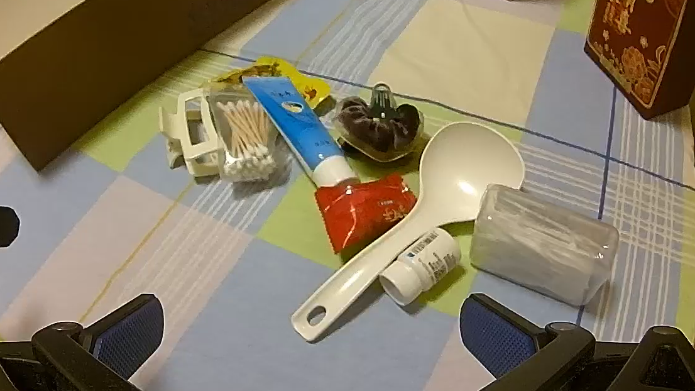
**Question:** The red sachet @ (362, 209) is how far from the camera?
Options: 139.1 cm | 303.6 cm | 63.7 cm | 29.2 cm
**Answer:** 29.2 cm

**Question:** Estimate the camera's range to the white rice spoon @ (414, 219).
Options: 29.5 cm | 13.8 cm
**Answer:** 29.5 cm

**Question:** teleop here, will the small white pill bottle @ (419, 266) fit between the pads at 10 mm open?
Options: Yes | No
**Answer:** No

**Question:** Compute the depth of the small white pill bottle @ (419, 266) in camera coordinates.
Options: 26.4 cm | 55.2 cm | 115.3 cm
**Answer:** 26.4 cm

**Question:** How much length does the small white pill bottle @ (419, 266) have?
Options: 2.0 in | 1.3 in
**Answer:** 2.0 in

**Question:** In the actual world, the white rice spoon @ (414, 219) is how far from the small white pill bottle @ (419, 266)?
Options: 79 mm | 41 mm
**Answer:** 41 mm

